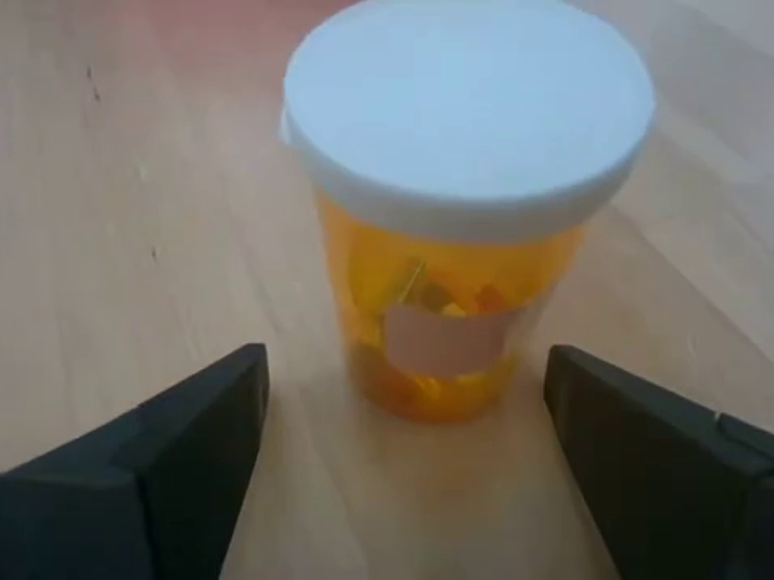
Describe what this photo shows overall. An orange see-through container with a pale lid stands on a light wood-like surface, with some small items visible inside it. Two dark gripper fingers reach in from the lower left and lower right, one on each side of it. The background is blurry, with a reddish patch near the top.
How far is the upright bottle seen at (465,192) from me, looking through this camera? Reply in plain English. Depth: 5 centimetres.
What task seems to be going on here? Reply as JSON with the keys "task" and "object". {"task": "probably picking up or setting down a container", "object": "orange pill-style bottle with a pale lid"}
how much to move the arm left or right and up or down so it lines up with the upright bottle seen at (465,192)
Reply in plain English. Move 0 centimetres right and 5 centimetres up to align with the upright bottle seen at (465,192).
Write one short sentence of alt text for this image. A lidded orange bottle stands between two dark gripper fingers on a pale wooden surface.
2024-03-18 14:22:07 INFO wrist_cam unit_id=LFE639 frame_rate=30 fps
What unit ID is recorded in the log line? LFE639
